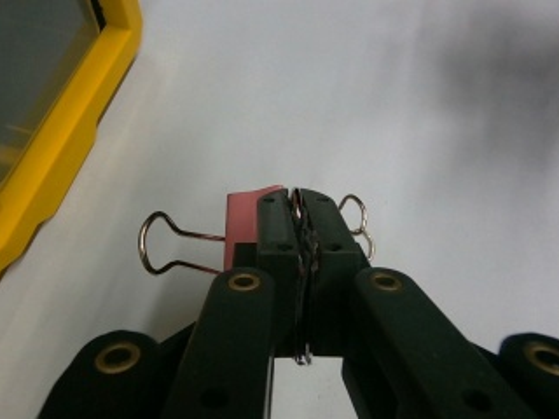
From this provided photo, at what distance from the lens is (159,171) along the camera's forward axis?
0.203m

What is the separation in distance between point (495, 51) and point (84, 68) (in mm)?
264

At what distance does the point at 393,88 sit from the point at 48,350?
0.239 metres

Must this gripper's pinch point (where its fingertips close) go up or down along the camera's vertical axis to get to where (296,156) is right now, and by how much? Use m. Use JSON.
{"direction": "up", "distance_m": 0.038}

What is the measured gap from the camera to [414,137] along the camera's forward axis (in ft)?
0.760

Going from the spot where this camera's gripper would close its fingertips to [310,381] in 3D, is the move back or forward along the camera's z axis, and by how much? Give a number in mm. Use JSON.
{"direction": "forward", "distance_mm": 56}

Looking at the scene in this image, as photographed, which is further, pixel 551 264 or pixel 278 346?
pixel 551 264

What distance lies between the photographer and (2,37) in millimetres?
141

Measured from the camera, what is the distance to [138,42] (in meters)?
0.221

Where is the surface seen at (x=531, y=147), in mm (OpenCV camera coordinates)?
(152, -38, 237)

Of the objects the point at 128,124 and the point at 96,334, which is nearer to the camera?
the point at 96,334

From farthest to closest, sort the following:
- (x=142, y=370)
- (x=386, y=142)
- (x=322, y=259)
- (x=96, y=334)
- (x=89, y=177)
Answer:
(x=386, y=142) > (x=89, y=177) > (x=96, y=334) > (x=322, y=259) > (x=142, y=370)

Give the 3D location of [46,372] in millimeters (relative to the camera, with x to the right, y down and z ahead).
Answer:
(-101, 71, 157)

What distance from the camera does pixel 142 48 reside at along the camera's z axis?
0.237 m

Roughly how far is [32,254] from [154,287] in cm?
6.3

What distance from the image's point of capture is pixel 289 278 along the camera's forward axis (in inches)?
3.21

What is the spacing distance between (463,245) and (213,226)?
13.2cm

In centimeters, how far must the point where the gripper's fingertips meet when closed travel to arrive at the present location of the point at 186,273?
8.7

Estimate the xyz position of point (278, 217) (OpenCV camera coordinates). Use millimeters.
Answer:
(0, 2, 96)

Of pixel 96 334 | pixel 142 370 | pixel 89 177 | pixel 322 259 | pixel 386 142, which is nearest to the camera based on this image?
pixel 142 370

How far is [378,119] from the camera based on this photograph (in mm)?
234

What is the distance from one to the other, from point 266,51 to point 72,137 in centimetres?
13.3

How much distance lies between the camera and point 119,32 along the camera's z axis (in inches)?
8.16

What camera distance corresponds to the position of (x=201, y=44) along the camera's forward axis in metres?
0.244

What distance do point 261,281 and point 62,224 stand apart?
0.154 meters

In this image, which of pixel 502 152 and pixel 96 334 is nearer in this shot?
pixel 96 334

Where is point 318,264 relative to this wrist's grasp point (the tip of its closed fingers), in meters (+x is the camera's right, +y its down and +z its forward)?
(0.006, 0.004, -0.032)
